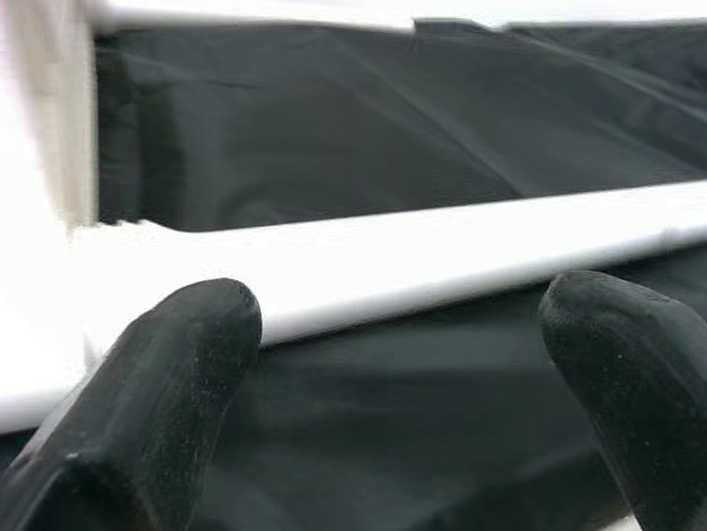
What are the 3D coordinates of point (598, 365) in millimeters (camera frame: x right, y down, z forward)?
(40, 17, 81)

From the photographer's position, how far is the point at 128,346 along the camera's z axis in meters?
0.069

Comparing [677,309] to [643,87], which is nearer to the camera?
[677,309]

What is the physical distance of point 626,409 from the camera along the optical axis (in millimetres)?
74

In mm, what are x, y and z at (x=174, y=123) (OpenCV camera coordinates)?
(-109, -87, 301)

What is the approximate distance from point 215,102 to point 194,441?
302 mm

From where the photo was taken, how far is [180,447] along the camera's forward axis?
0.220 feet

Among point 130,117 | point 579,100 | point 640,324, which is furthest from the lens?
point 579,100

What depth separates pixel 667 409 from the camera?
6.5 centimetres

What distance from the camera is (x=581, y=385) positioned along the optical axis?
0.089m

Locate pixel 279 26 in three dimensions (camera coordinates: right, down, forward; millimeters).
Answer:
(-79, -253, 520)

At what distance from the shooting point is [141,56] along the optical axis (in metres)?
0.414

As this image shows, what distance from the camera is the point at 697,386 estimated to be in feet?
0.198

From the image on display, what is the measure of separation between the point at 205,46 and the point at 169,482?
45.9 centimetres

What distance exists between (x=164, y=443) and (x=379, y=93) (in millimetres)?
342

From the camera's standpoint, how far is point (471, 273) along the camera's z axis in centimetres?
16.8

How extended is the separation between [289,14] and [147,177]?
358mm

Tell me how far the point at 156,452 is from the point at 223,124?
27.3 cm

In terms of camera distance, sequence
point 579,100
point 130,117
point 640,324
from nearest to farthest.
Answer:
point 640,324 < point 130,117 < point 579,100

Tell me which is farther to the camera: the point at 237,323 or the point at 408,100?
the point at 408,100

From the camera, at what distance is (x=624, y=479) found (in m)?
0.076

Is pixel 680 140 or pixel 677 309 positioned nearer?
pixel 677 309

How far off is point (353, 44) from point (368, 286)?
0.387 m
